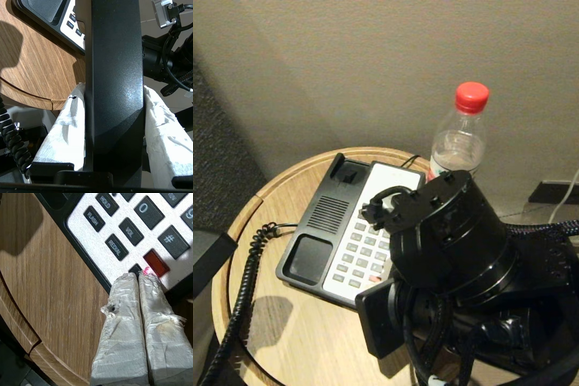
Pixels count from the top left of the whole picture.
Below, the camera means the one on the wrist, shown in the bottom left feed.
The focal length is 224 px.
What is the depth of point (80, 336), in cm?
19.2
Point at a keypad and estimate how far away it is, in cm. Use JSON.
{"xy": [173, 212], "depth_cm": 11.1}
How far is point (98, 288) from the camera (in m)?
0.178
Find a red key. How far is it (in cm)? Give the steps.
Position in the image: (156, 262)
Opposite edges: (147, 252), (164, 273)
Span in the image = sqrt((164 - 147)^2 + (273 - 252)^2) = 27 px
Real span ≈ 1.5 cm
Distance = focal length * real span / span in the image = 224 * 1.5 / 27 = 12.4 cm
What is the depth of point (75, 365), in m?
0.195
